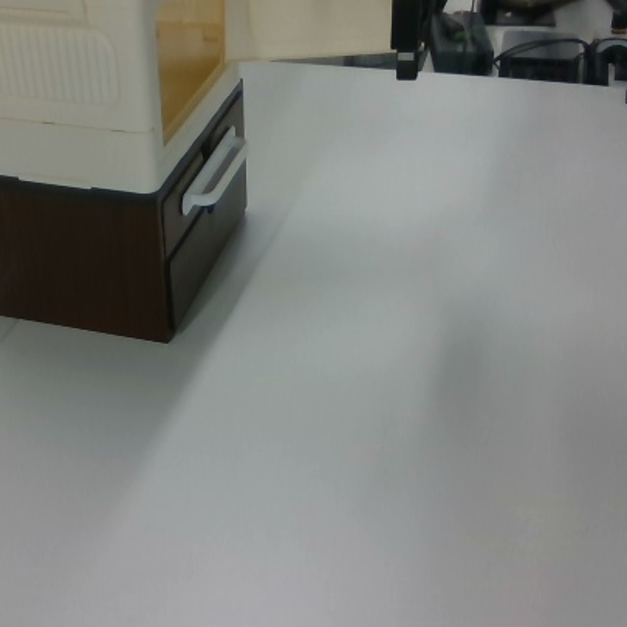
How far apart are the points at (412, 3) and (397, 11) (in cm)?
1.7
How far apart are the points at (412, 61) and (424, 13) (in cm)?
5.1
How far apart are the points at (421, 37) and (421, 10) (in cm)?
10.4
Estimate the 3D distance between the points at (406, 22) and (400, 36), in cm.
2.3
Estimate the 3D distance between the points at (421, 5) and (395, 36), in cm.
4.8
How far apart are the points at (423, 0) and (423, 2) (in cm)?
0.2
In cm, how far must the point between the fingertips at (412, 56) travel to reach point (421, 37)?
4.3
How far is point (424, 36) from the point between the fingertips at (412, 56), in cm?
4.4
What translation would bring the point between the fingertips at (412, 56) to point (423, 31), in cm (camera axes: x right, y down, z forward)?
1.8, -3.4, 2.1
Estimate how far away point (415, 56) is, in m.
1.008
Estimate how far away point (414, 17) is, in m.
0.959
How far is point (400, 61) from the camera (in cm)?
101.0
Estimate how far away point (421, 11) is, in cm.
98.7
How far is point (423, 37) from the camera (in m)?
1.087
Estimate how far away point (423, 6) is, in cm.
98.6
